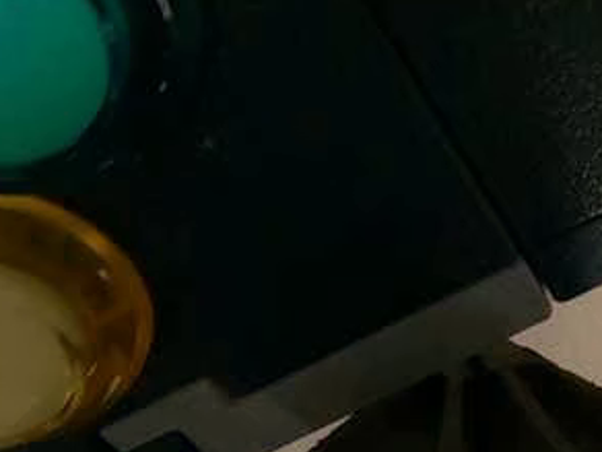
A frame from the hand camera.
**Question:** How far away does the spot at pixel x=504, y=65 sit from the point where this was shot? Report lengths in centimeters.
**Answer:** About 9 centimeters.

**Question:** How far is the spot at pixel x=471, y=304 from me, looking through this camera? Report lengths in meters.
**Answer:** About 0.11 meters.

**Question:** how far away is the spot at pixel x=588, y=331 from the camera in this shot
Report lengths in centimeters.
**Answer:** About 23 centimeters.

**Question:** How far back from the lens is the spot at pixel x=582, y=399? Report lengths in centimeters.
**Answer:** About 10 centimeters.

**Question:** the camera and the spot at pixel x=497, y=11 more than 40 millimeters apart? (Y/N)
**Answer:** Y.

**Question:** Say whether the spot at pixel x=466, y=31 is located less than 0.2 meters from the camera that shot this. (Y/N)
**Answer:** Y.

